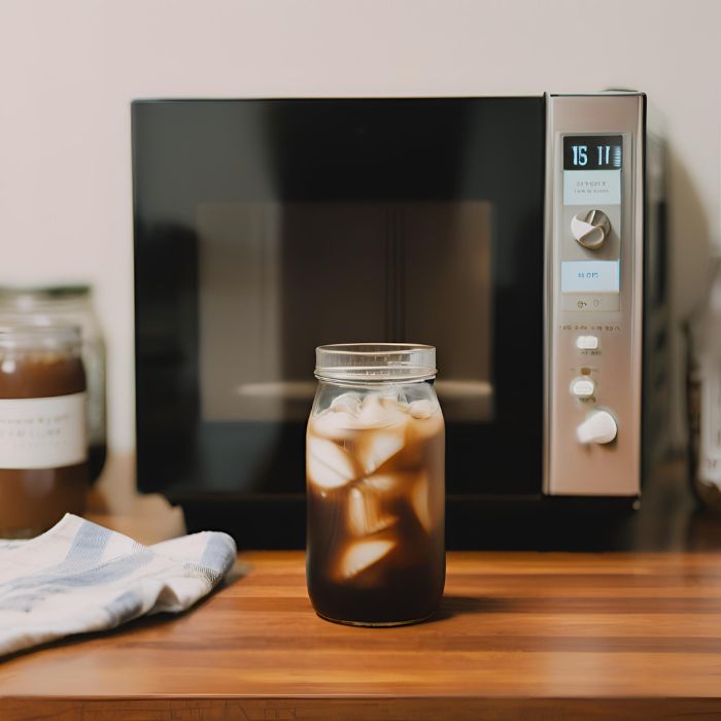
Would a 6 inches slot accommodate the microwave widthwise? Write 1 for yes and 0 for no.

0

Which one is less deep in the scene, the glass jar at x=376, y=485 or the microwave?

the glass jar

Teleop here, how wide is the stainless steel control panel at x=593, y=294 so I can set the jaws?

2.6 inches

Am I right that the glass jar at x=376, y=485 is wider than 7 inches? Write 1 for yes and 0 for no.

0

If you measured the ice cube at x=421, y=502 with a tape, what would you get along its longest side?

1.4 inches

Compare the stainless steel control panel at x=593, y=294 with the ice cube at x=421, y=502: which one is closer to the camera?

the ice cube

